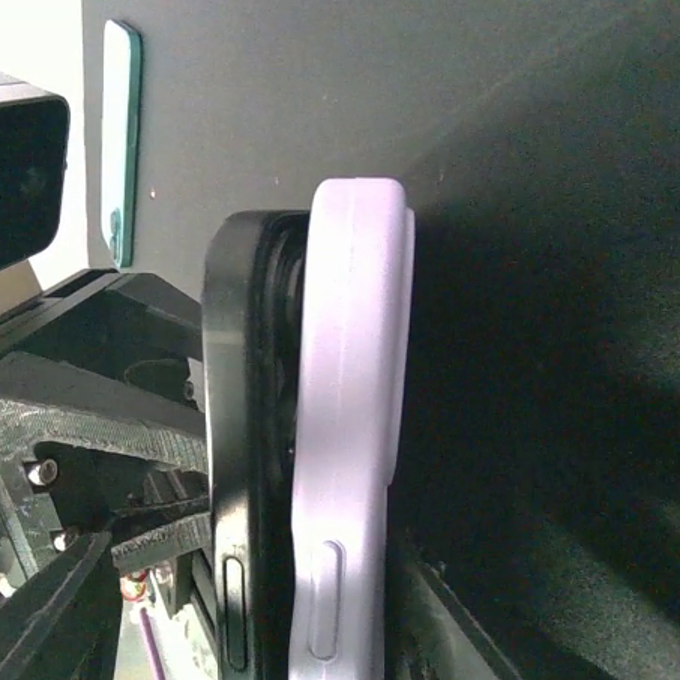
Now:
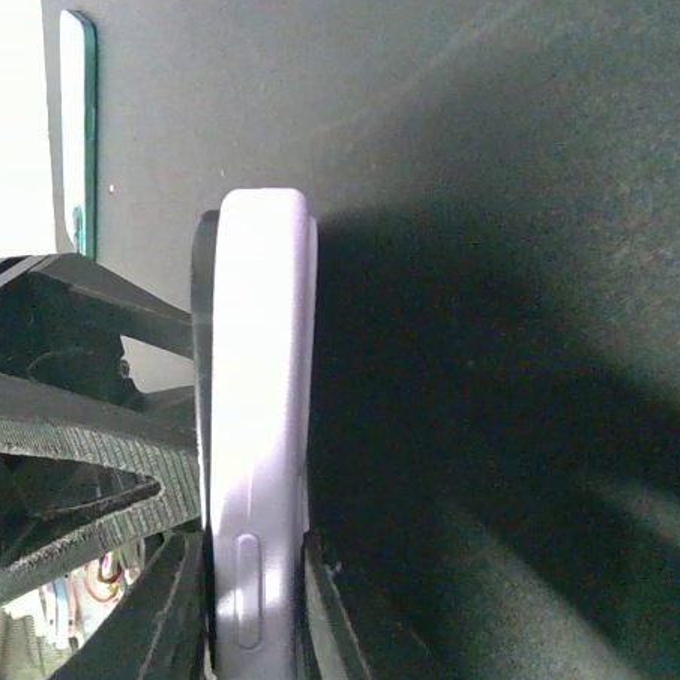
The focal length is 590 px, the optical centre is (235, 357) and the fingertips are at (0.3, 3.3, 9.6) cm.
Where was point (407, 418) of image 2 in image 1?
[481, 417]
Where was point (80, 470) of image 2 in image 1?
[154, 476]
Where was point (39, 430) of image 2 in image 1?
[134, 430]
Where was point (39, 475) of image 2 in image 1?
[120, 476]
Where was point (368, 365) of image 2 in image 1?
[444, 366]
